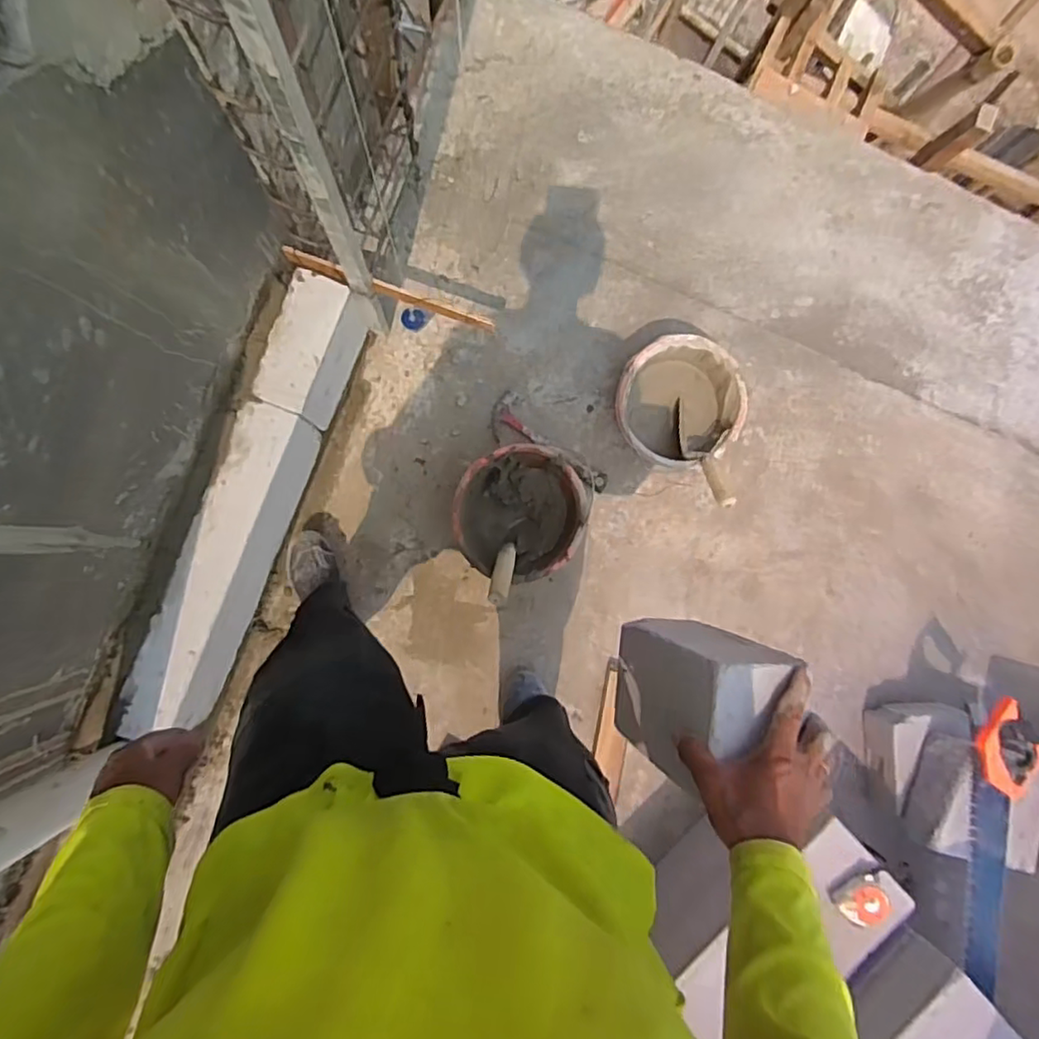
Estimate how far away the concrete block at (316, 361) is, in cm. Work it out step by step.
Edges: (341, 284), (289, 412)
True size ~ 26.3 cm
Size in pixels = sqrt((341 - 289)**2 + (412 - 284)**2) = 138 px
Focal length ~ 630 px
Depth = focal length * true size / size in pixels = 630 * 26.3 / 138 = 120.1 cm
